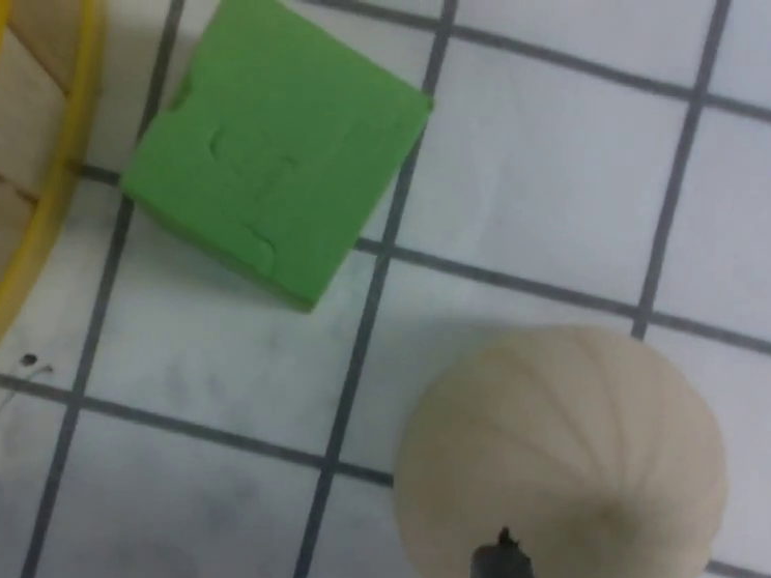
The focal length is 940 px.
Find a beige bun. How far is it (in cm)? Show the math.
Pixel: (561, 457)
Edges: (403, 434), (718, 531)
Apparent size = sqrt((718 - 403)^2 + (531 - 434)^2) = 330 px
Physical size ≈ 5.1 cm
Depth = focal length * physical size / apparent size = 940 * 5.1 / 330 = 14.5 cm
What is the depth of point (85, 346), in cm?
17.5
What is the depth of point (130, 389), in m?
0.175
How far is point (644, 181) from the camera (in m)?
0.175
